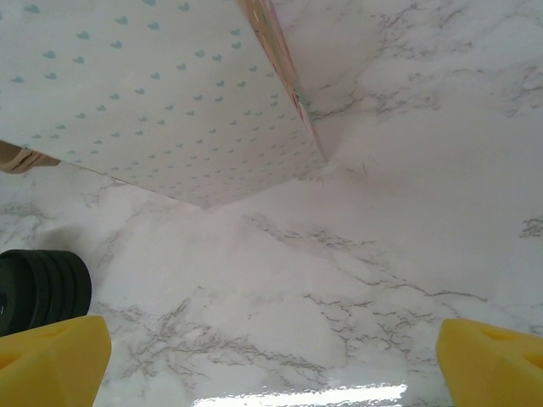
Distance between the spot at (x=357, y=292) and the spot at (x=497, y=62) please
Options: 196 mm | 411 mm
-> 196 mm
Does the gap between the lens and the spot at (x=356, y=35) exceed 700 mm?
Options: No | Yes
-> No
Which one is deeper in the image, the spot at (x=75, y=199) or the spot at (x=357, y=292)?
Options: the spot at (x=357, y=292) | the spot at (x=75, y=199)
-> the spot at (x=75, y=199)
Report the depth difference of the spot at (x=363, y=77) with respect to the spot at (x=84, y=369).
Options: 292 mm | 122 mm | 189 mm | 453 mm
-> 189 mm
Can you tell how far the spot at (x=250, y=153) is from the camera?
Options: 340 mm | 203 mm
-> 203 mm
